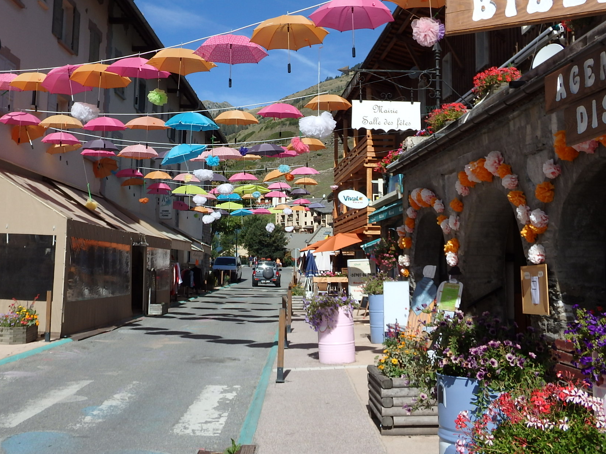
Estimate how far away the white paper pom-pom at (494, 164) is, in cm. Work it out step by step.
Opposite edges: (498, 151), (488, 171)
True size ≈ 30.6 cm
Size in pixels = √((498 - 488)² + (171 - 151)²) = 22 px
Focal length ≈ 630 px
Depth = focal length × true size / size in pixels = 630 × 30.6 / 22 = 876.3 cm
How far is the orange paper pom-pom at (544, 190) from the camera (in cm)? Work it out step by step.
Opposite edges: (544, 181), (544, 202)
True size ≈ 24.6 cm
Size in pixels = 202 - 181 = 21 px
Depth = focal length × true size / size in pixels = 630 × 24.6 / 21 = 738.0 cm
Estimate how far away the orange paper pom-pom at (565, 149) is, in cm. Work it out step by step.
Opposite edges: (555, 133), (573, 160)
True size ≈ 34.6 cm
Size in pixels = √((573 - 555)² + (160 - 133)²) = 32 px
Depth = focal length × true size / size in pixels = 630 × 34.6 / 32 = 681.2 cm
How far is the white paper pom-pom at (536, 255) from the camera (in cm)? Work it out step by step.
Opposite edges: (536, 243), (536, 264)
True size ≈ 24.5 cm
Size in pixels = 264 - 243 = 21 px
Depth = focal length × true size / size in pixels = 630 × 24.5 / 21 = 735.0 cm
